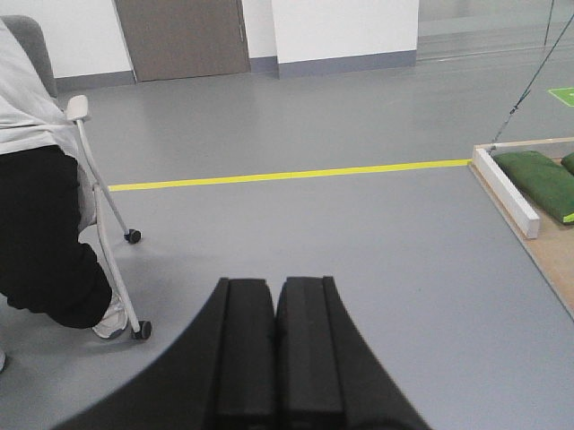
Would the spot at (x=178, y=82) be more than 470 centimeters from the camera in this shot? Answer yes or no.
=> No
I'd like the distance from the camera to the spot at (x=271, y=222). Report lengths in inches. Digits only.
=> 66.7
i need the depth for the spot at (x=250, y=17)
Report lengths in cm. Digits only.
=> 324.8
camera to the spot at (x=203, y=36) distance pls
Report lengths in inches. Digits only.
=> 131.5
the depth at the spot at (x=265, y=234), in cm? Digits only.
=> 163.6
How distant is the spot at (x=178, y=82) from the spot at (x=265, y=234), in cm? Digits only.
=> 216.8
